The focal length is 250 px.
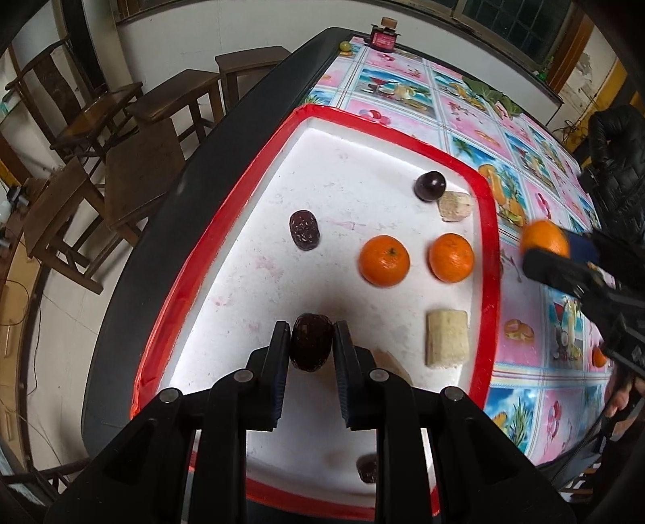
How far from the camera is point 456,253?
0.496ft

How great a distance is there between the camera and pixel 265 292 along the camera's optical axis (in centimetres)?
16.0

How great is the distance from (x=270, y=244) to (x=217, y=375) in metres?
0.096

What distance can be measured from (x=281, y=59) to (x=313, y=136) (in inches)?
41.44

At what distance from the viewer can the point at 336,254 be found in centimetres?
17.5

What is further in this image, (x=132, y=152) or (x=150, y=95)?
(x=150, y=95)

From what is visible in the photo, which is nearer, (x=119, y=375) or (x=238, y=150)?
(x=119, y=375)

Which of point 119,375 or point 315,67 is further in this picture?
point 315,67

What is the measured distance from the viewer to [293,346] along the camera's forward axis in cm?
11.5

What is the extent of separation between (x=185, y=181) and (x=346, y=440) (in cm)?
23.7

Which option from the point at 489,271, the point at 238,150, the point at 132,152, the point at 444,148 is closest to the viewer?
the point at 489,271

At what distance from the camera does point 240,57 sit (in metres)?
0.875

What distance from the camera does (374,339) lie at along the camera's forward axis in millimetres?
154

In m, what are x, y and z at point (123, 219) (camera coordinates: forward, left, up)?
(0.492, 0.473, 0.112)

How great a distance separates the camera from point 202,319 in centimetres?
14.9

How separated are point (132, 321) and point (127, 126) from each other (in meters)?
1.634

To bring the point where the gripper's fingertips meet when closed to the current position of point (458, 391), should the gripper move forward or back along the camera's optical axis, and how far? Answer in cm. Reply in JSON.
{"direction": "back", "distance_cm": 6.6}

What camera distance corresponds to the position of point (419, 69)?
368 mm

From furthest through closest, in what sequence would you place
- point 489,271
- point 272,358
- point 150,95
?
point 150,95, point 489,271, point 272,358

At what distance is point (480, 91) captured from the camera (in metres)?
0.372

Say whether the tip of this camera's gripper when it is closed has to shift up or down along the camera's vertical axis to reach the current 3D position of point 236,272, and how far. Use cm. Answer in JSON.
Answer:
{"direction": "up", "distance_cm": 2.9}

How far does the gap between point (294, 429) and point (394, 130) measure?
0.840ft

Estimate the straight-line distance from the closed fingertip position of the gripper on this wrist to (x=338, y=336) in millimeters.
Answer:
26

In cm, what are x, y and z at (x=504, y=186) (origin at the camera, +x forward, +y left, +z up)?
(24.3, -25.7, 10.4)

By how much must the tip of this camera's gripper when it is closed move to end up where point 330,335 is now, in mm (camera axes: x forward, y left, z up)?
(-13, -10, 0)

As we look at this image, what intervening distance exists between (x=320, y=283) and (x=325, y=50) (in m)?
0.459

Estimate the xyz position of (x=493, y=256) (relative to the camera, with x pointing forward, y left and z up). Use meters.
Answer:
(0.167, -0.154, 0.006)
